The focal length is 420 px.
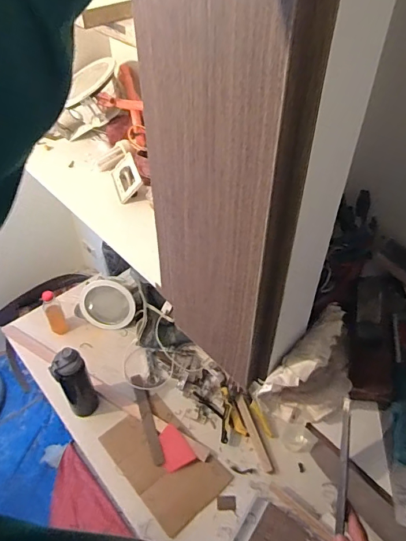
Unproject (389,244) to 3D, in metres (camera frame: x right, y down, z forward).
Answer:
(0.312, -0.043, 0.702)

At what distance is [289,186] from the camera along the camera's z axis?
365 millimetres

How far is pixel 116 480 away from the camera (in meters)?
1.097

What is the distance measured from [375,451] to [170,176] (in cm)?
42.0

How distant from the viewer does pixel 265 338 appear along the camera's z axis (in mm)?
526

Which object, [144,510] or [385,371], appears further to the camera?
[144,510]

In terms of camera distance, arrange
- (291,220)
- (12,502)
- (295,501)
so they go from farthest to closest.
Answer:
(12,502), (295,501), (291,220)

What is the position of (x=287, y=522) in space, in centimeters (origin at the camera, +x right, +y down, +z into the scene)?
(19.4, 57.6, 97.5)

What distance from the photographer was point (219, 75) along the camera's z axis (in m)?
0.335

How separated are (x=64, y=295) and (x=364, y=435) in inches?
46.73

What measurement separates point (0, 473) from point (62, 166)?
1687 mm

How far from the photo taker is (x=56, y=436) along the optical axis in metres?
2.062

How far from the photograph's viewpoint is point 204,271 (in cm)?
52.3

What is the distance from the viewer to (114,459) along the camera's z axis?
1.112m

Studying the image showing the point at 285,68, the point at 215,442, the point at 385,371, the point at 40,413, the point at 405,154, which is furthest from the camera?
the point at 40,413

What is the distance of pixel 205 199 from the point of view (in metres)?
0.442

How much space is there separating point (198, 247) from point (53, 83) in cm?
28.2

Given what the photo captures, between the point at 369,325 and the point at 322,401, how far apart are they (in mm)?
130

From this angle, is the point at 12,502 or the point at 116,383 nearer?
the point at 116,383

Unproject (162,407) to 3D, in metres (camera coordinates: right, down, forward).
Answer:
(-0.118, 0.398, 1.219)

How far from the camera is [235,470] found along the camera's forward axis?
3.610 feet

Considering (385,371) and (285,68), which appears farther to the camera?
(385,371)

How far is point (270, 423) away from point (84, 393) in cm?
52.4
